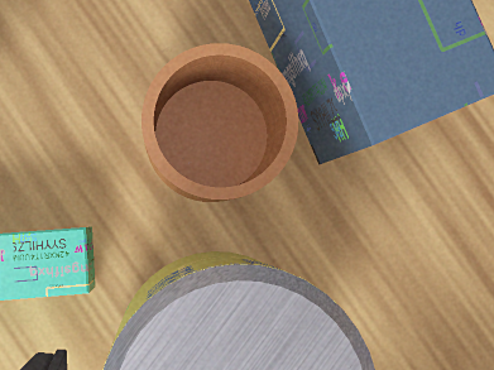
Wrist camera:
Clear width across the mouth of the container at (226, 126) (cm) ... 4
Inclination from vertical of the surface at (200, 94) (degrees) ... 90
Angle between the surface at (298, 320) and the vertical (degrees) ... 90
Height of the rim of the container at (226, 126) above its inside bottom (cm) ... 5
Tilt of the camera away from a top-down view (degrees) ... 6
